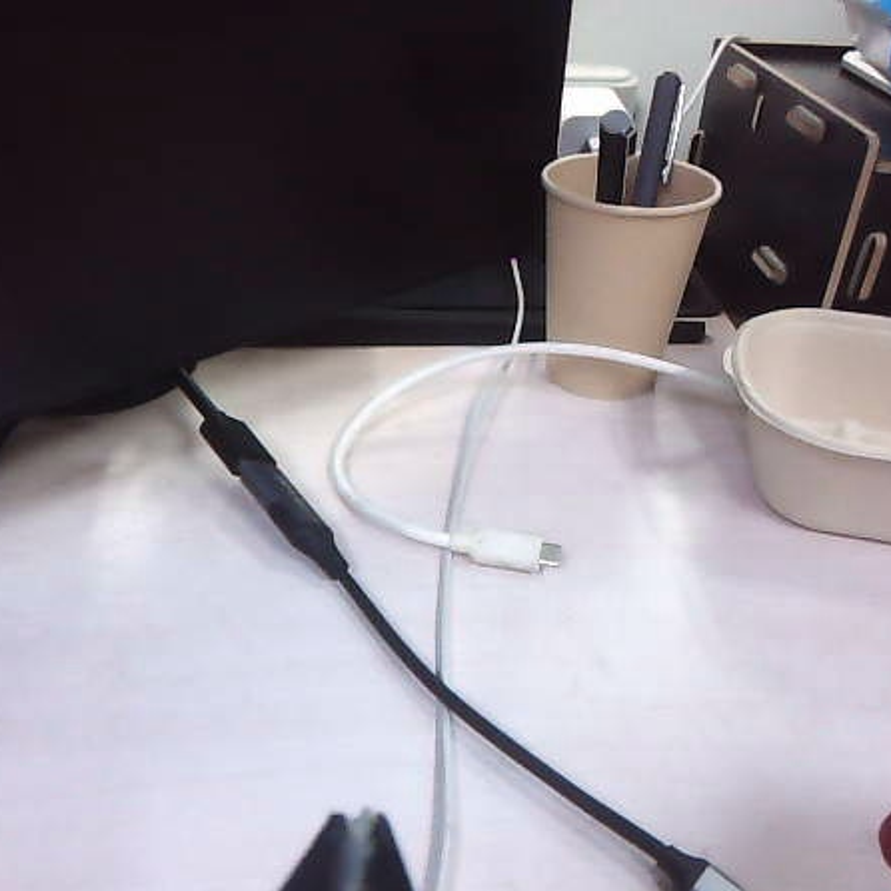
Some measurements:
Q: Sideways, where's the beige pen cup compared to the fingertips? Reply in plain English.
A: Roughly 74 millimeters to the right for the beige pen cup.
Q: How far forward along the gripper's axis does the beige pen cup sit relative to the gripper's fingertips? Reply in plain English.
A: Estimated 302 millimeters.
